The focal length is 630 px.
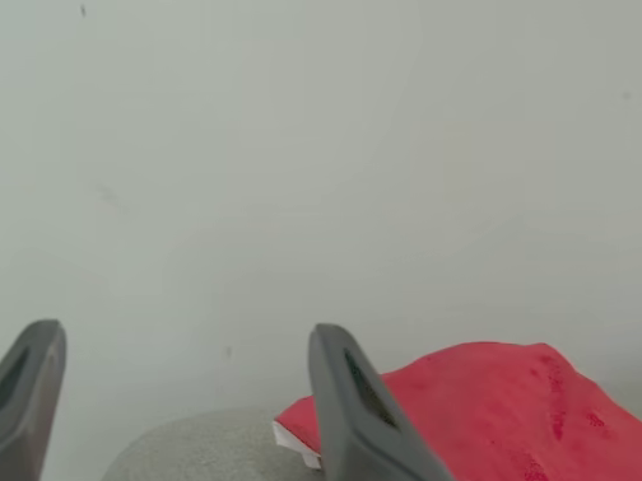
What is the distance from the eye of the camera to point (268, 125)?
0.606m

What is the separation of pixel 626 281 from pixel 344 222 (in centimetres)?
37.7

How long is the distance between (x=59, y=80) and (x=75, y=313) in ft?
0.746

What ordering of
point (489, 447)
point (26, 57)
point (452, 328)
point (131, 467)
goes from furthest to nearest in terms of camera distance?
point (452, 328)
point (26, 57)
point (131, 467)
point (489, 447)

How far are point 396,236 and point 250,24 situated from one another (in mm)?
266

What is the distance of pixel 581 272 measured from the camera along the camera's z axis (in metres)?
0.795

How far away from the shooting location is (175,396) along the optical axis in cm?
67.3

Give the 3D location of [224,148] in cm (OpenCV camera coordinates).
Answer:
(-9.4, -8.9, 59.9)

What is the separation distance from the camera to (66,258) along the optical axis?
0.579m

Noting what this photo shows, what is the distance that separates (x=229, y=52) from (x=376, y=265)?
27.2cm

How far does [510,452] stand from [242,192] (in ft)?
1.365

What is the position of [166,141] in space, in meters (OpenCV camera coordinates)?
(-0.146, -0.094, 0.578)

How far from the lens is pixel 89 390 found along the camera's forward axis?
63.4 cm

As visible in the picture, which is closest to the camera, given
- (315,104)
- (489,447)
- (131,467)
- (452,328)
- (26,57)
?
(489,447)

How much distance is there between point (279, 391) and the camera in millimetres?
712

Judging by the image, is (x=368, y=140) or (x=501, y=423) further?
(x=368, y=140)

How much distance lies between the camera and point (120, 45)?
53.7cm

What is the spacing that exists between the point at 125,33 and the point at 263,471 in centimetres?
38.6

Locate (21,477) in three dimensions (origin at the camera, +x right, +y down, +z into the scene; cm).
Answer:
(-4.1, 3.3, 7.7)

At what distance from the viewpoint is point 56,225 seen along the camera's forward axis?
565 millimetres

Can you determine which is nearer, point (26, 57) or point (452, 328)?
point (26, 57)

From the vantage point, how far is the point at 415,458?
0.081m

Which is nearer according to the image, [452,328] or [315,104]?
[315,104]
